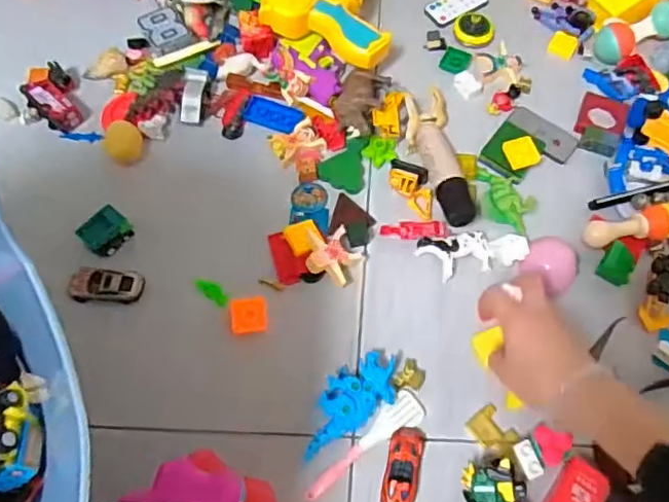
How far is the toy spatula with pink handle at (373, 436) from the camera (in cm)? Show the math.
Edges: (308, 500), (419, 398)
Physical size ≈ 13.6 cm
Size in pixels = sqrt((419 - 308)^2 + (500 - 398)^2) = 151 px
Focal length ≈ 590 px
Distance from the camera = focal length * physical size / size in pixels = 590 * 13.6 / 151 = 53.1 cm
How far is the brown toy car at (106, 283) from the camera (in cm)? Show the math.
Edges: (68, 284), (145, 287)
Physical size ≈ 7.5 cm
Size in pixels = sqrt((145 - 68)^2 + (287 - 284)^2) = 77 px
Distance from the camera = focal length * physical size / size in pixels = 590 * 7.5 / 77 = 57.5 cm
